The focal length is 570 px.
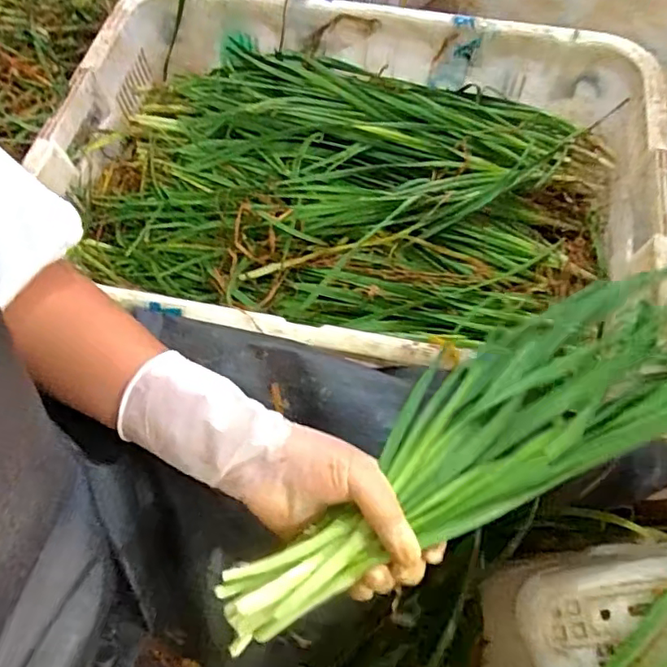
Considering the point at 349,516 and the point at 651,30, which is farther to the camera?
the point at 651,30

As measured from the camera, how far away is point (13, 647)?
0.996ft

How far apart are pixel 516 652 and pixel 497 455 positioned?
9.94 inches

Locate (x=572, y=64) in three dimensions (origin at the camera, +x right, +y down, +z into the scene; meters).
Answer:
(0.286, -0.323, 0.669)

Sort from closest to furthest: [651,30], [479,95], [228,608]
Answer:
[228,608] < [479,95] < [651,30]

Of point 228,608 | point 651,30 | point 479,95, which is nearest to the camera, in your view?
point 228,608

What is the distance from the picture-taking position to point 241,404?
374mm

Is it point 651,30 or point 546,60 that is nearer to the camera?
point 546,60

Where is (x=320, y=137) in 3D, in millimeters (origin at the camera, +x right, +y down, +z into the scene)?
(-15, -227, 651)

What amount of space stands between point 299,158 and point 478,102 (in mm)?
247

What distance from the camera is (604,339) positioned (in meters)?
0.435

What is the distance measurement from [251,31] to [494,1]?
0.697 m

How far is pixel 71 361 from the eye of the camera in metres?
0.378

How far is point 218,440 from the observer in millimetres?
364

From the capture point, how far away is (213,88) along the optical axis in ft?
2.264

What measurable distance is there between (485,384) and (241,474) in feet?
0.604

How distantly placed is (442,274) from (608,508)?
32.9 centimetres

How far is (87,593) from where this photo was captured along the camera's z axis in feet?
1.157

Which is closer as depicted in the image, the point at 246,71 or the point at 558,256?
the point at 558,256

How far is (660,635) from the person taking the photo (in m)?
0.425

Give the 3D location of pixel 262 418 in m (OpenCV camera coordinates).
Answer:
(-0.045, 0.053, 0.371)

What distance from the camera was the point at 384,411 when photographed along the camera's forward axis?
17.04 inches

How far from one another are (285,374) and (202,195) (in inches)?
11.29
